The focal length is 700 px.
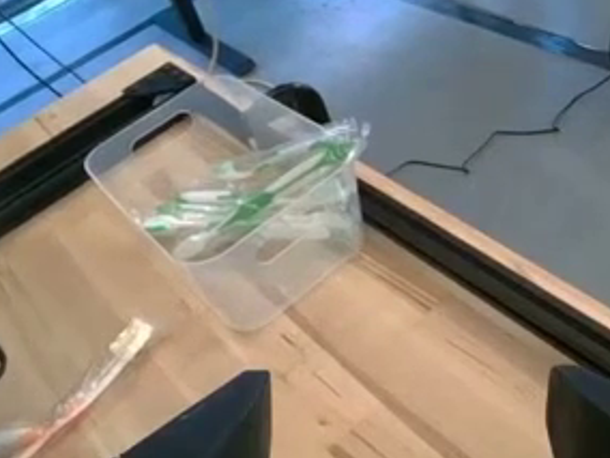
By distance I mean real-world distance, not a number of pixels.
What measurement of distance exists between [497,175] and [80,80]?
6.135 ft

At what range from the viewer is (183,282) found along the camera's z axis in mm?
544

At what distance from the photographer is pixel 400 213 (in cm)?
51.0

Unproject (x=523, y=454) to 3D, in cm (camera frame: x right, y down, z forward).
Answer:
(11.9, 12.3, 36.2)

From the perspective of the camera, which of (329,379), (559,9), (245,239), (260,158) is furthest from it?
(559,9)

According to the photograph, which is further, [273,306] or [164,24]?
[164,24]

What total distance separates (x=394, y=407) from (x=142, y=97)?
0.467 meters

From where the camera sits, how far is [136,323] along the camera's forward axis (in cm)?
52.3

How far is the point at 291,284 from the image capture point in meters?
0.500

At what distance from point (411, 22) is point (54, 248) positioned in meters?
2.129

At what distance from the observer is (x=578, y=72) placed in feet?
6.634

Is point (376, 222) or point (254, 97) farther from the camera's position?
point (254, 97)

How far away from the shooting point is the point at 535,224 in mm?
1643

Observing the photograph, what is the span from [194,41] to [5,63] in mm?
1008

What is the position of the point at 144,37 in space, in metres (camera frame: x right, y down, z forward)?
(-0.678, -0.814, 3.076)

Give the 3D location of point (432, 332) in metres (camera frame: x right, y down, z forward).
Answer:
(0.083, 0.067, 0.439)

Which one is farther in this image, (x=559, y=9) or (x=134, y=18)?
(x=134, y=18)

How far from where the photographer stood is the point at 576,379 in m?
0.094

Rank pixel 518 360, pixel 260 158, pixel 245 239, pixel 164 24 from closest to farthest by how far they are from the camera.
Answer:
pixel 518 360 < pixel 245 239 < pixel 260 158 < pixel 164 24

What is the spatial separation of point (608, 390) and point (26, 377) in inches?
19.74

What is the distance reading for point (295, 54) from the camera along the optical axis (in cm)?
258.3

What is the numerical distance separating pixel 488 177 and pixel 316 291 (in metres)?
1.409

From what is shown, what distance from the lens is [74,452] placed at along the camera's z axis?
45.5cm
